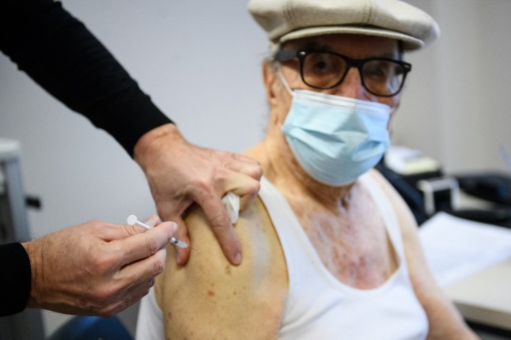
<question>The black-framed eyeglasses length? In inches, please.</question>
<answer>The longest visible dimension of the black-framed eyeglasses is 5.8 in.</answer>
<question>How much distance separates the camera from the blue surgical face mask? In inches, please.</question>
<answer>From where the picture was taken, the blue surgical face mask is about 33.1 in away.</answer>
